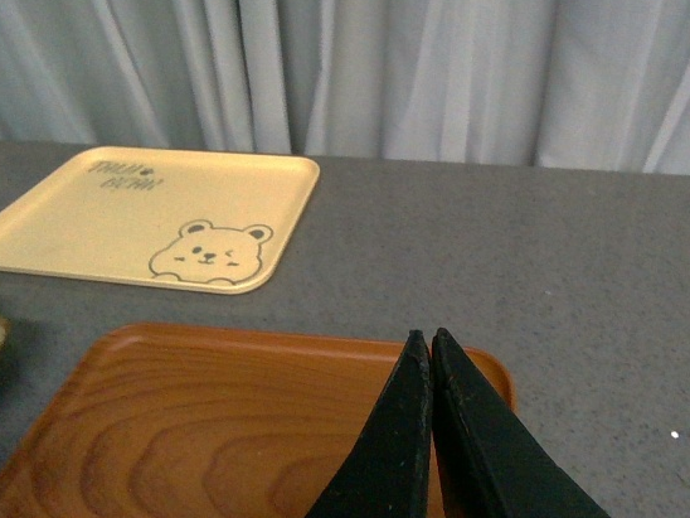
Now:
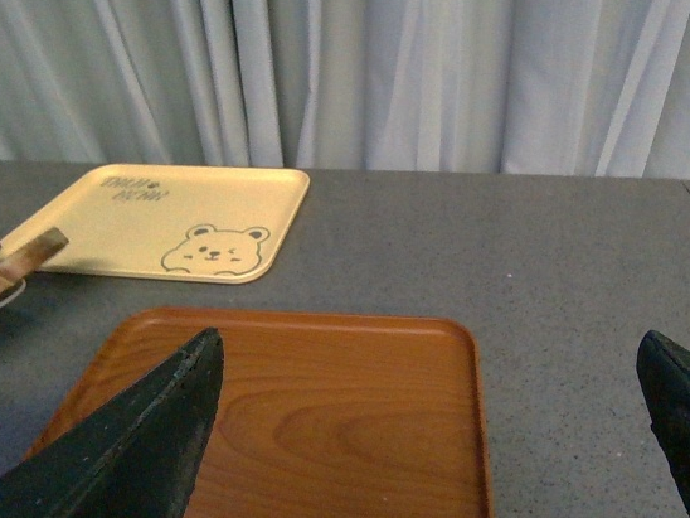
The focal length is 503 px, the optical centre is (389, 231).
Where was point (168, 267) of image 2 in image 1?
[156, 272]
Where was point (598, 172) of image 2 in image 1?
[647, 167]
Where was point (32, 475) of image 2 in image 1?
on the gripper
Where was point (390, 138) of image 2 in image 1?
[412, 124]
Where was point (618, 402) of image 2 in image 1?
[687, 465]
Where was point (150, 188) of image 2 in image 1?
[143, 175]
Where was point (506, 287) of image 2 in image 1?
[545, 308]
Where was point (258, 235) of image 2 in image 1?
[260, 234]
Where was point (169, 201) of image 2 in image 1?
[162, 190]
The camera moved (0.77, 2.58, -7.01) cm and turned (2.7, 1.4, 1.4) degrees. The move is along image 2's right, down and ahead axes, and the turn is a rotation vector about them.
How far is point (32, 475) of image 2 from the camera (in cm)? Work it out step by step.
Match in image 1: it moves with the camera, so can't triangulate
Depth ≈ 6.2 cm
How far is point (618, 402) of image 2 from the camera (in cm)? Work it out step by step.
Match in image 1: (687, 465)
Lens distortion: small
Corrected for the turn = (687, 465) rotated by (-2.7, -1.4, -1.4) degrees = (683, 484)
Shift in y = 484 - 402 = 82 px
Pixels from centre = 484 - 231 = 253 px
Depth = (focal length * move down - pixels from centre * move ahead) / shift = (503 * 2.58 - 253 * (-7.01)) / 82 = (1297.74 - (-1773.53)) / 82 = 3071.27 / 82 = 37.5 cm
